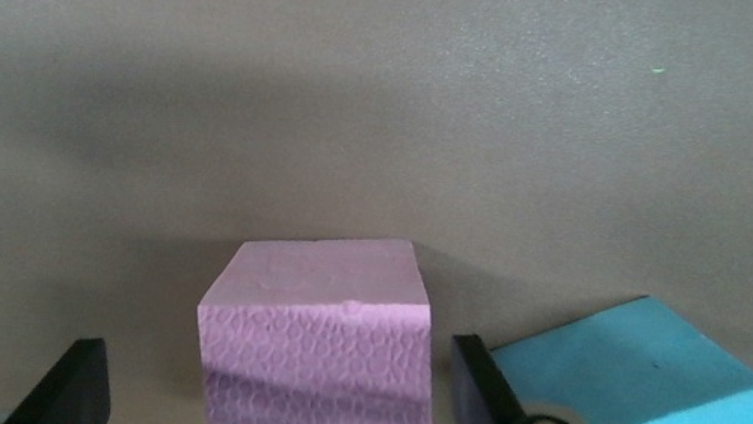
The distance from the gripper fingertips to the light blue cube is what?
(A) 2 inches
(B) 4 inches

B

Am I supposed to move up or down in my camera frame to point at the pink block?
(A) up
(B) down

A

